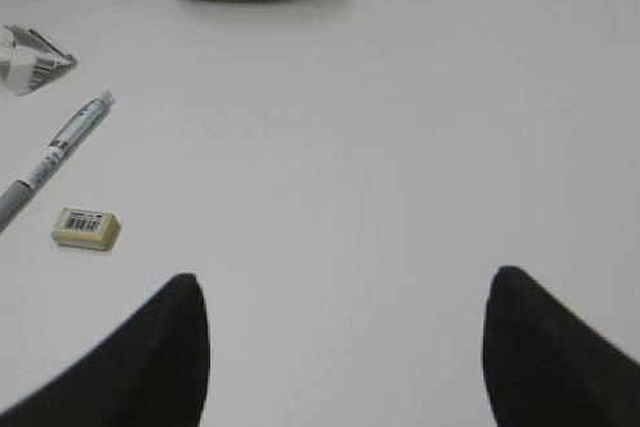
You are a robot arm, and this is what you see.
Fingertips: closer than 70 cm to the yellow eraser? True or false? True.
